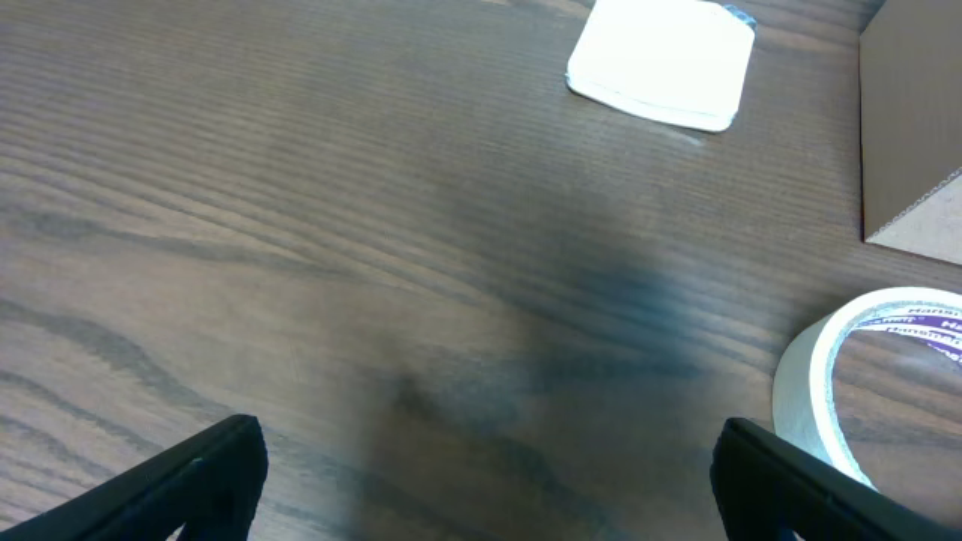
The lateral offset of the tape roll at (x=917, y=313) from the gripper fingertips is 6 in right.
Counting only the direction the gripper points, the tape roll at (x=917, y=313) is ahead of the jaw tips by 3 in.
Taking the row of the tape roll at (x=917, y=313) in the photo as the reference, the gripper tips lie below it.
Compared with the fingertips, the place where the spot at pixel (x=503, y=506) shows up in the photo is lower.
